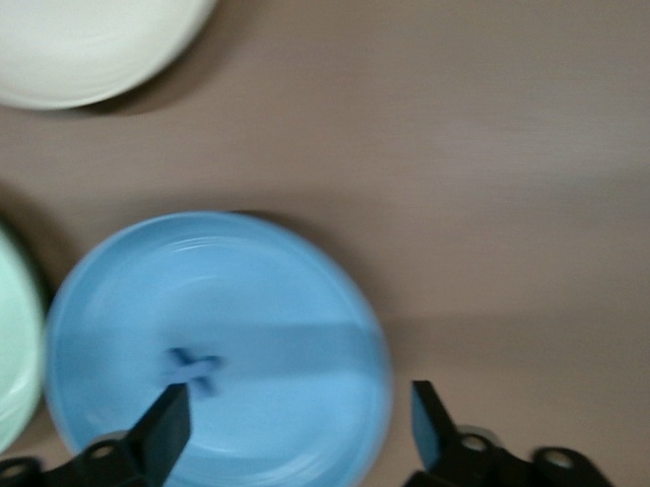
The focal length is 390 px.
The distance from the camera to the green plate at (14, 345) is 9.9 inches.
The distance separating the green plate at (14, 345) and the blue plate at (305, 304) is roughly 7.6 inches.
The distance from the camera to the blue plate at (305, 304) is 8.9 inches.
